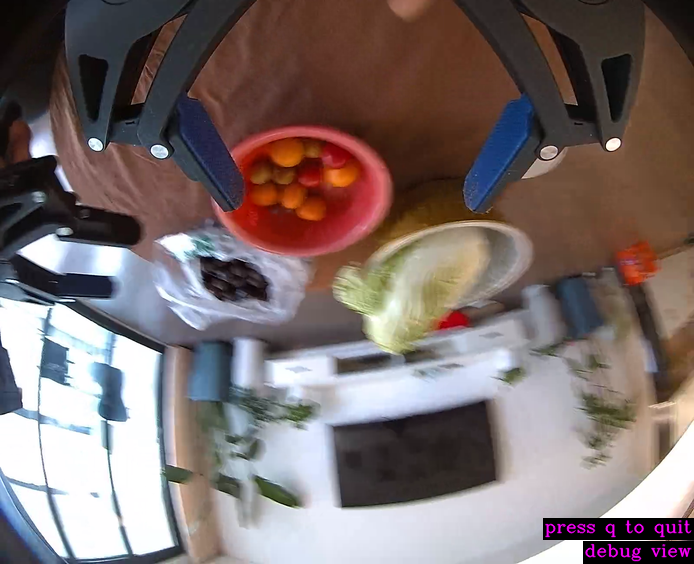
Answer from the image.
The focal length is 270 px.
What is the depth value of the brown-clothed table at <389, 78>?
20.3 cm
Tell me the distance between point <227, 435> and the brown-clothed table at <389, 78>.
244.4 cm
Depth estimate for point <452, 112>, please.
23.8 cm
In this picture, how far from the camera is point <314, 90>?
21.0 cm
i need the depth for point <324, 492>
172.9 cm
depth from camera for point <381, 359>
213.2 cm
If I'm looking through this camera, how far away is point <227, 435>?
181.4 cm
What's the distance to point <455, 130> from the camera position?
26.0 cm
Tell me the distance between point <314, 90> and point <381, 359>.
209.4 cm
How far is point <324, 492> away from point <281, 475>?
39.7 cm
